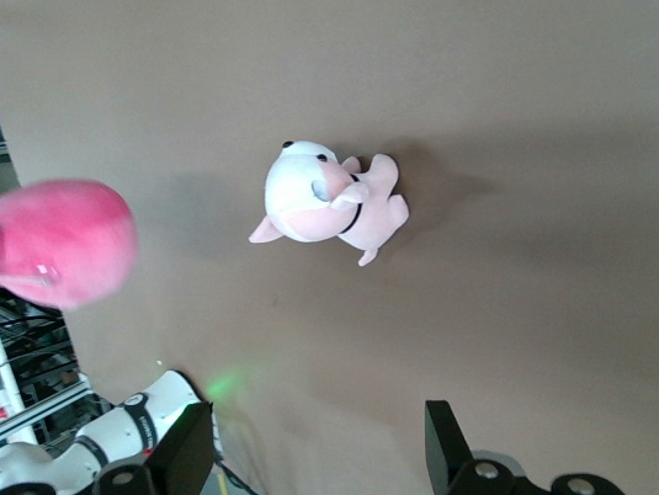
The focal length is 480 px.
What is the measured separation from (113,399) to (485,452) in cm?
128.7

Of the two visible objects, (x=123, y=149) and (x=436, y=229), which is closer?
(x=436, y=229)

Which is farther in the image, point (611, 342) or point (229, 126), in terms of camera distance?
point (229, 126)

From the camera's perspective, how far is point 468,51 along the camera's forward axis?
0.503 meters

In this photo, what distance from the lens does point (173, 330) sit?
1.135m

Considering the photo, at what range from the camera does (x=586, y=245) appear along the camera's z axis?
0.486m

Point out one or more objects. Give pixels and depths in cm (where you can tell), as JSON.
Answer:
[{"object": "hanging toy", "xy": [58, 243]}, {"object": "pale plush", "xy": [322, 198], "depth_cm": 50.0}]

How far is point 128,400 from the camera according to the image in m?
1.098

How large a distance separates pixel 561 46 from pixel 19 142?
146.6 cm

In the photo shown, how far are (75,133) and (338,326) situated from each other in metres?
0.824

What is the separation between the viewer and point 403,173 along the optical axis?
0.602m

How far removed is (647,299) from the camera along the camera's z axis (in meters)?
0.464

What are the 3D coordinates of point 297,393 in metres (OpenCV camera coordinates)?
(-0.059, 0.273, 0.895)

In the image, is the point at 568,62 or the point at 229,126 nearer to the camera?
the point at 568,62

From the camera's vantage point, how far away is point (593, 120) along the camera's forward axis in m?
0.447

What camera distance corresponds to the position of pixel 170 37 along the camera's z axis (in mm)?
812

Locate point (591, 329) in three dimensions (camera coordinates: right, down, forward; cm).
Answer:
(28.8, 9.0, 50.9)

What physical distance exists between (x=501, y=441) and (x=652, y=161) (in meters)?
0.404
